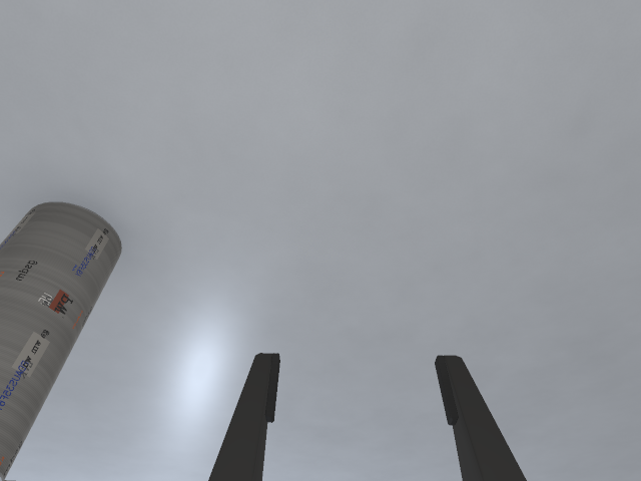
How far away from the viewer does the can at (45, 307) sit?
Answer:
0.182 meters
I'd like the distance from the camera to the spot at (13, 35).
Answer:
0.170 meters
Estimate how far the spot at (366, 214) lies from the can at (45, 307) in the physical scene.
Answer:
0.165 meters
